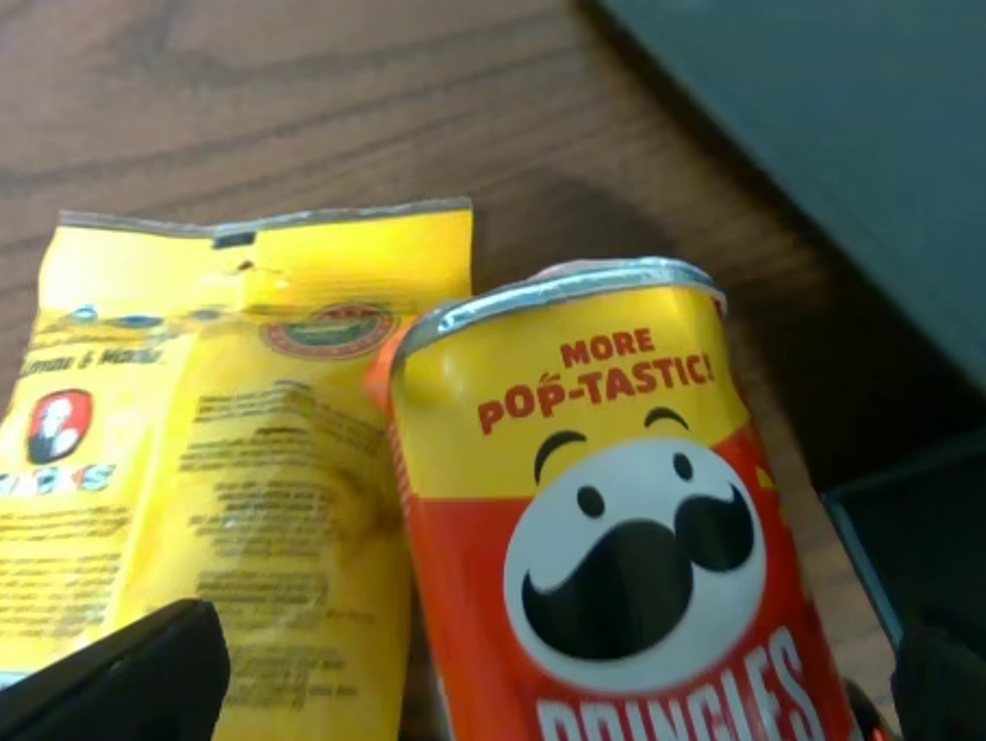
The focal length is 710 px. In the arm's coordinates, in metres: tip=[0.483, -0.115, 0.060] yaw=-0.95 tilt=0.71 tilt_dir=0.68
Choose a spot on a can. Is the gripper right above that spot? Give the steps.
Can: pixel (633, 659)
Spot straight below the gripper: (548, 640)
Error right in the image ≈ 0.012 m
Error up in the image ≈ -0.002 m
Image right, in the arm's axes = (cos(yaw), sin(yaw)) = (cos(-0.95), sin(-0.95)) = (0.582, -0.813)
Image up, in the arm's axes = (-sin(yaw), cos(yaw)) = (0.813, 0.582)
Move = error right * image right + error up * image up = 0.012 * (0.582, -0.813) + (-0.002) * (0.813, 0.582) = (0.005, -0.011) m
Target = tip + move = (0.483, -0.115) + (0.005, -0.011) = (0.488, -0.126) m
Distance to move = sqrt(0.005^2 + (-0.011)^2) = 0.012 m
Lined up (within 0.02 m)? 0.012 < 0.02, so yes
